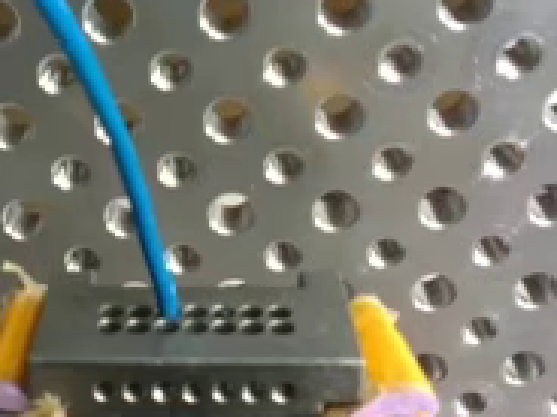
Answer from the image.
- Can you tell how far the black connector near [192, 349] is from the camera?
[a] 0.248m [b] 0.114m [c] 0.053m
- [b] 0.114m
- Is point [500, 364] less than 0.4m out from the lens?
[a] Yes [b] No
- [a] Yes
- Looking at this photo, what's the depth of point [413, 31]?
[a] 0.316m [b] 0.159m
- [b] 0.159m
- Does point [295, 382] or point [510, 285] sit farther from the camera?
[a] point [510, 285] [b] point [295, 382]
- [a] point [510, 285]
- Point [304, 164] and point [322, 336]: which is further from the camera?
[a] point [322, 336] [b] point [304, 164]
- [b] point [304, 164]
